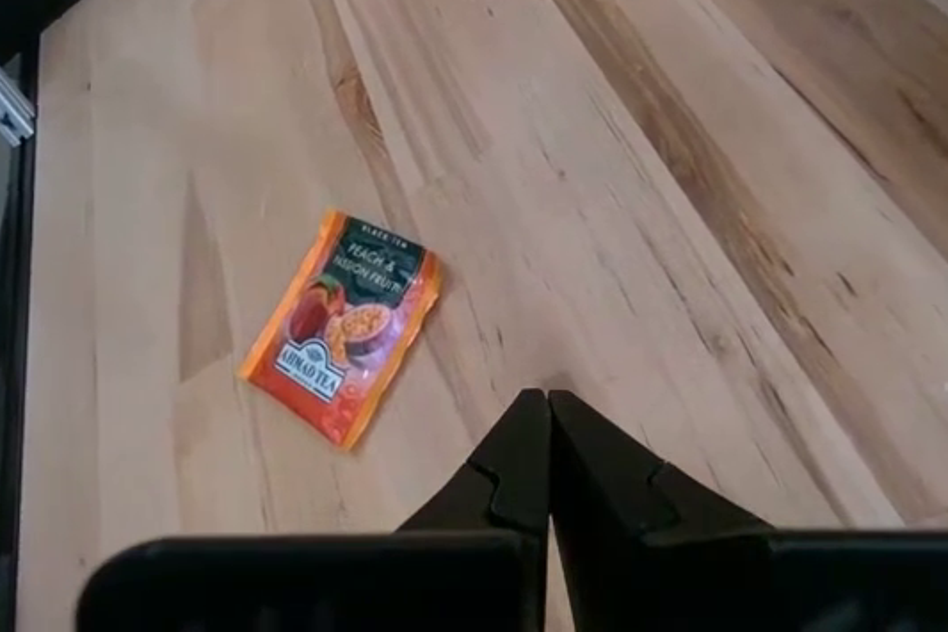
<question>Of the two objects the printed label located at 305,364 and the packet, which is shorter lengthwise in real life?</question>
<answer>The printed label.</answer>
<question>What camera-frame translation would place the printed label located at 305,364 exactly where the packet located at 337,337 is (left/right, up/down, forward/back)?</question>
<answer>1.3cm to the right, 1.0cm up, 0.3cm back.</answer>
